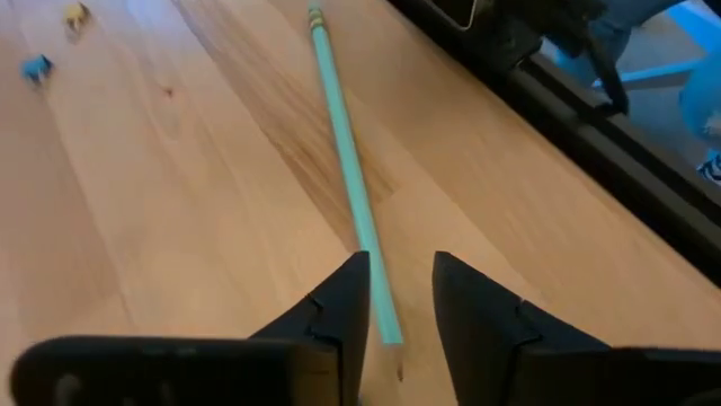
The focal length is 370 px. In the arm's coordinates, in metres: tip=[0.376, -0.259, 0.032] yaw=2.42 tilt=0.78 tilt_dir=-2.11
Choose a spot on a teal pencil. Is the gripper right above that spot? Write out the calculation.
Teal pencil: at (344, 159)
Spot straight below the gripper: (407, 294)
Error right in the picture ≈ -0.025 m
Error up in the picture ≈ 0.060 m
Picture right, in the arm's axes = (cos(yaw), sin(yaw)) = (cos(2.42), sin(2.42)) = (-0.751, 0.661)
Picture up, in the arm's axes = (-sin(yaw), cos(yaw)) = (-0.661, -0.751)
Move = error right × picture right + error up × picture up = -0.025 × (-0.751, 0.661) + 0.060 × (-0.661, -0.751) = (-0.021, -0.062) m
Goal = tip + move = (0.376, -0.259) + (-0.021, -0.062) = (0.355, -0.321) m
Length of the move = √((-0.021)² + (-0.062)²) = 0.065 m
Lined up (within 0.02 m)? 0.065 ≥ 0.02, so no
